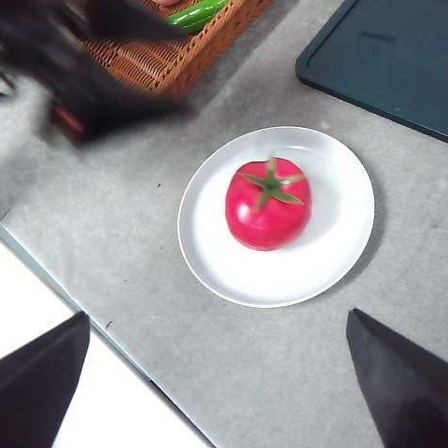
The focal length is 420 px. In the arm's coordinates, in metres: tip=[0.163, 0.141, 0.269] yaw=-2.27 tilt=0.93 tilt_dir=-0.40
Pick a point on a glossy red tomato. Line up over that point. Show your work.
Glossy red tomato: at (268, 198)
Spot straight below the gripper: (331, 407)
Gap right in the image ≈ -0.024 m
Gap up in the image ≈ 0.153 m
Image right, in the arm's axes = (cos(yaw), sin(yaw)) = (cos(-2.27), sin(-2.27)) = (-0.644, -0.765)
Image up, in the arm's axes = (-sin(yaw), cos(yaw)) = (0.765, -0.644)
Move = gap right · image right + gap up · image up = -0.024 · (-0.644, -0.765) + 0.153 · (0.765, -0.644) = (0.133, -0.080) m
New position = tip + move = (0.163, 0.141) + (0.133, -0.080) = (0.296, 0.061) m
Length of the move = √(0.133² + (-0.080)²) = 0.155 m
Lined up before moving (within 0.02 m)? 0.155 ≥ 0.02, so no
